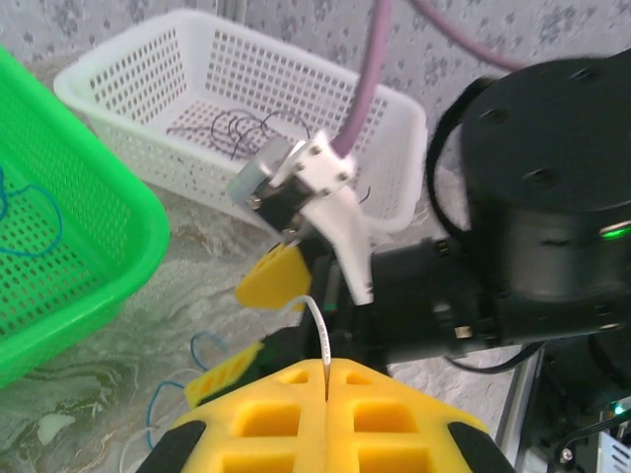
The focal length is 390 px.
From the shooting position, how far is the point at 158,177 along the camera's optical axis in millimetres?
405

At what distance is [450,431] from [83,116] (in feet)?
1.29

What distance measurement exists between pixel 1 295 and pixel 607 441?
579 millimetres

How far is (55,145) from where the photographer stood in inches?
12.97

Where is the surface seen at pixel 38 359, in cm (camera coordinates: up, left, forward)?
(-8.5, 19.5, 26.5)

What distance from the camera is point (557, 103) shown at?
0.361 ft

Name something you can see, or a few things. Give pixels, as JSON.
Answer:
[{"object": "pale cable", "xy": [316, 320]}]

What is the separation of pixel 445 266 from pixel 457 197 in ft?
1.48

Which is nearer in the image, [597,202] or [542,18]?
[597,202]

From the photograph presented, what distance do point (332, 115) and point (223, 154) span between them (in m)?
0.16

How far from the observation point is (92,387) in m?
0.29

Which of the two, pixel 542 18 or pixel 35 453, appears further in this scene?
pixel 542 18

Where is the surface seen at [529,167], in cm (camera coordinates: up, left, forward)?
(1.9, -5.7, 10.4)

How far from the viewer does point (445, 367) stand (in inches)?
15.41

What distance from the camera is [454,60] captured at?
1.986 feet

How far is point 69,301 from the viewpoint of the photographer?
0.32 metres

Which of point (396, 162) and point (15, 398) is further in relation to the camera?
point (396, 162)

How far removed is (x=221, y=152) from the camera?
1.597ft
